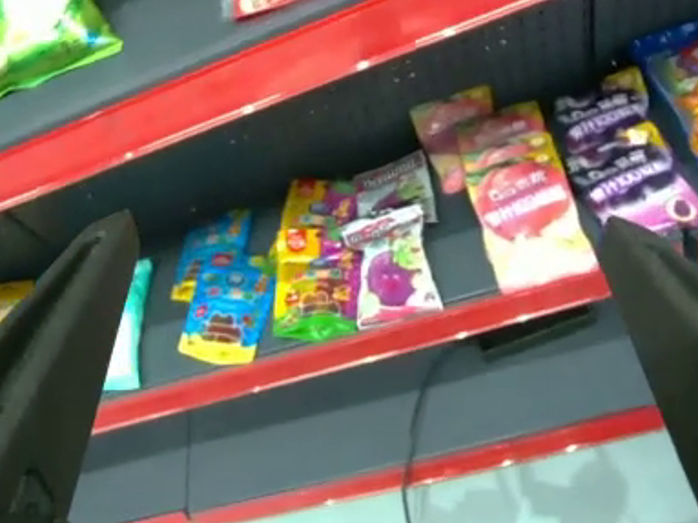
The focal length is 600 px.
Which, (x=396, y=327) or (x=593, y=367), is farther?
(x=593, y=367)

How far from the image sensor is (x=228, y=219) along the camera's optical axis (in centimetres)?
89.3

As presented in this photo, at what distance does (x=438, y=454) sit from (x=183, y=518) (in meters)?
0.482

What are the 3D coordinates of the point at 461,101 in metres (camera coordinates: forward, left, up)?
(0.835, -0.155, 0.219)

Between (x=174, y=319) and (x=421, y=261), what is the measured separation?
1.178ft

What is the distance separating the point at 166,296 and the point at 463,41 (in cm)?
53.4

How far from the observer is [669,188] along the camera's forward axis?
688 mm

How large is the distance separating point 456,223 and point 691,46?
358 millimetres

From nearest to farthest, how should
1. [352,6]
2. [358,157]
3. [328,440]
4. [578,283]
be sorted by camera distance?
[352,6]
[578,283]
[358,157]
[328,440]

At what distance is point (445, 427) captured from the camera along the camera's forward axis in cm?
102.6

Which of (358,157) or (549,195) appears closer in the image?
(549,195)

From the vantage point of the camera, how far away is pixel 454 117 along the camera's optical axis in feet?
2.757

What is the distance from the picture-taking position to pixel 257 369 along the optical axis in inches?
29.44

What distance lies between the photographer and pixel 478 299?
0.711 metres

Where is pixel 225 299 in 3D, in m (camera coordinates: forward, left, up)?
(0.791, 0.163, -0.052)

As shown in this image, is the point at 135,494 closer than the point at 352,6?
No

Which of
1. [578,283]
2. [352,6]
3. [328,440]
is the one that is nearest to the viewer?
[352,6]

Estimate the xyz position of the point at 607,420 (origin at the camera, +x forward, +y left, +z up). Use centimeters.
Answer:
(97.1, -41.0, -25.3)

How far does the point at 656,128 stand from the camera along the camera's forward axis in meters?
0.741

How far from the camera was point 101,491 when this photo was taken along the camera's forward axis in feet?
3.780

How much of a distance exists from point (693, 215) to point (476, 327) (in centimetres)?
26.2

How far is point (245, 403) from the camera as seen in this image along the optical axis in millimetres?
1153

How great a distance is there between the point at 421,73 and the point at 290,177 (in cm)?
24.3
